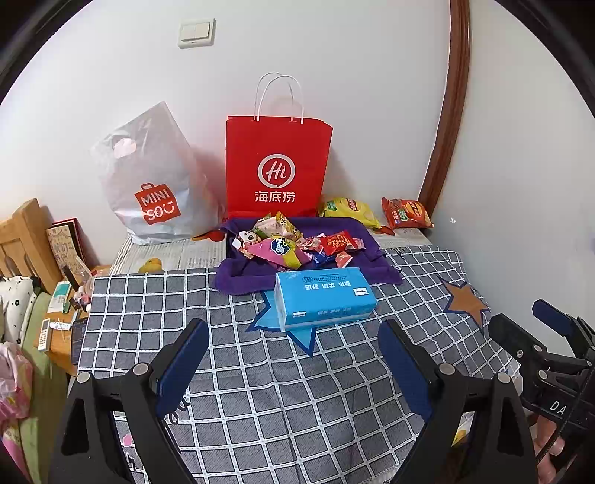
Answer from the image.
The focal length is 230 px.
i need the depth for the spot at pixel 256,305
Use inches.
15.2 in
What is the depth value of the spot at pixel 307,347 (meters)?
0.338 m
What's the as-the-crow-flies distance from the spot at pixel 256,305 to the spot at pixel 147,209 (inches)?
12.7 in
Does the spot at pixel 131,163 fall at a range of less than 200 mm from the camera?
No
